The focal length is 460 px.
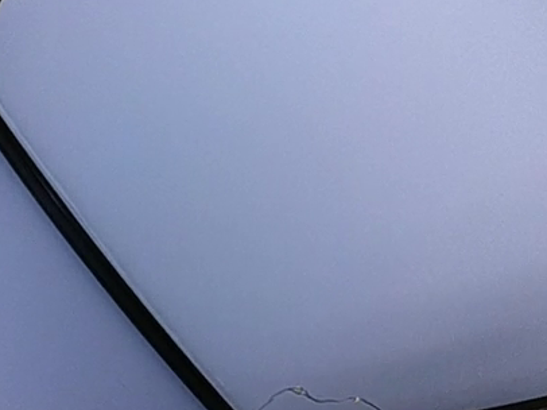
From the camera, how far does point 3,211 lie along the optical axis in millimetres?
713

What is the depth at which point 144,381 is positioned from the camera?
2.601 feet

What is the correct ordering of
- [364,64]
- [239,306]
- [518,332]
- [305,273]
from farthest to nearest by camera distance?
[239,306], [305,273], [518,332], [364,64]

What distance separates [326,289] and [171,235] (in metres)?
0.256

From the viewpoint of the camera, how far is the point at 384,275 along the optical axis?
0.583 m

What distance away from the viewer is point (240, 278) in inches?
27.22

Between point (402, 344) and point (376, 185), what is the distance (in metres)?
0.242

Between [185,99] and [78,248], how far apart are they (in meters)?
0.383

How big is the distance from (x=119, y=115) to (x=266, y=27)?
26.8 cm

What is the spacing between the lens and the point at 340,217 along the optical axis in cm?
57.2

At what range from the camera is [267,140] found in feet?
1.850

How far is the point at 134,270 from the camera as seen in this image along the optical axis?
79.6cm

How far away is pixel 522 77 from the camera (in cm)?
41.0

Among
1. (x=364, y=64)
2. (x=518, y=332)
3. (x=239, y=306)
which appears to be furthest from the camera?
(x=239, y=306)

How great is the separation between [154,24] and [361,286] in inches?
17.07

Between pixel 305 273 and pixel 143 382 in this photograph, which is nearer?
pixel 305 273

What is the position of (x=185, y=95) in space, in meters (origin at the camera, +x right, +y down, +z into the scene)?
(-0.111, -0.143, 0.579)

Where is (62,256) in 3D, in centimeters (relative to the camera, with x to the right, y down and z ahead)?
(-37.9, 9.0, 76.8)

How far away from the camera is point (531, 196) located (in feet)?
1.499

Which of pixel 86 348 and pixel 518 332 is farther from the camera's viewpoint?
pixel 86 348

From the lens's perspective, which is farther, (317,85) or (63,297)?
(63,297)

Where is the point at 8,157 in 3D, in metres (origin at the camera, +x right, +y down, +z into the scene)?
(-0.481, -0.097, 0.748)

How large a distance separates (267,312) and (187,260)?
0.150m
